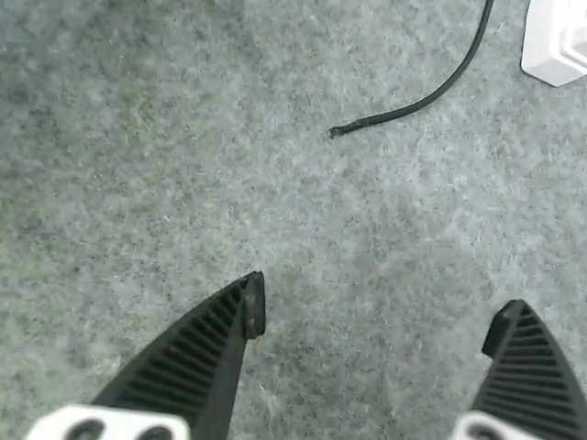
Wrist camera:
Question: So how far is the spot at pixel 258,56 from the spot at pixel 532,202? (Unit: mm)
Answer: 148

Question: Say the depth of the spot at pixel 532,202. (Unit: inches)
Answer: 8.1

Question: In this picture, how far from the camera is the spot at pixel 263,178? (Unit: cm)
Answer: 15.8

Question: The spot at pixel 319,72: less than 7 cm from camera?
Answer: No.

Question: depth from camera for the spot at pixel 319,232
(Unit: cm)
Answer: 16.3

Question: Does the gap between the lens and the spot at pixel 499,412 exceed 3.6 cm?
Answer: Yes.

